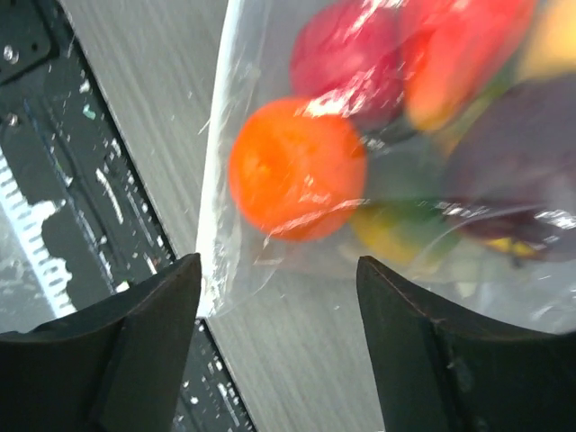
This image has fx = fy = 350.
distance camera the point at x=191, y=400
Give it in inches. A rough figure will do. 12
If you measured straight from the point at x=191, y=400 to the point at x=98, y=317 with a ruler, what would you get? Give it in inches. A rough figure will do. 10
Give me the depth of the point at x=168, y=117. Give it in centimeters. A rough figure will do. 29
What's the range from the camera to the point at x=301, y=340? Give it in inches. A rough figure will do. 11
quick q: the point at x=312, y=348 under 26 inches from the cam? Yes
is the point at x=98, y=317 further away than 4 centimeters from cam Yes
